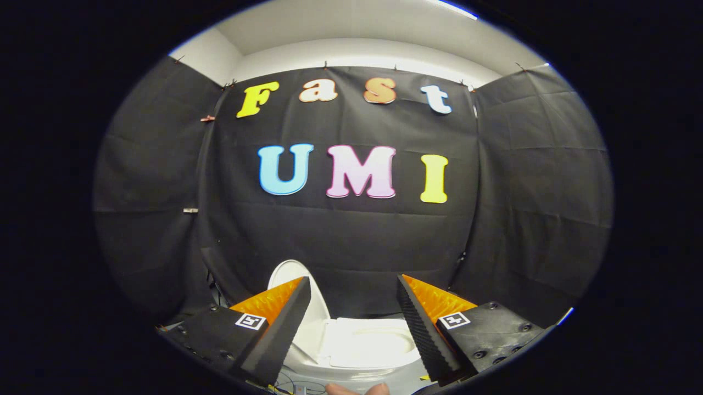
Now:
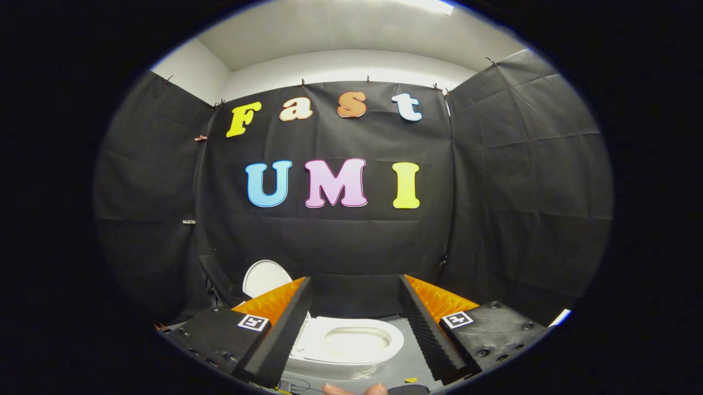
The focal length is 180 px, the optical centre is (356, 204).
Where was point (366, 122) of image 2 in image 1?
[394, 110]
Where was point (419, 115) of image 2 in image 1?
[449, 108]
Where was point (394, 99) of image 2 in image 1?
[423, 89]
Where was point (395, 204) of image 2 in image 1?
[423, 197]
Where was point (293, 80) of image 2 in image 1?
[314, 63]
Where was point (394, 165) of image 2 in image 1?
[423, 157]
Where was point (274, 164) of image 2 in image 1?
[293, 148]
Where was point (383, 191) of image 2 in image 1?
[411, 183]
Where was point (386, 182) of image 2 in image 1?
[414, 174]
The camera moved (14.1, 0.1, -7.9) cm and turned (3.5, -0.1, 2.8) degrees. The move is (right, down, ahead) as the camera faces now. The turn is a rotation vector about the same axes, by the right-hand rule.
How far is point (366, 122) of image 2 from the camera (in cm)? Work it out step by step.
Match in image 1: (394, 110)
Lens distortion: too large to triangulate
Depth ≈ 103.8 cm
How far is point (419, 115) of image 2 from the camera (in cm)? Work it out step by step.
Match in image 1: (449, 108)
Lens distortion: too large to triangulate
Depth ≈ 103.6 cm
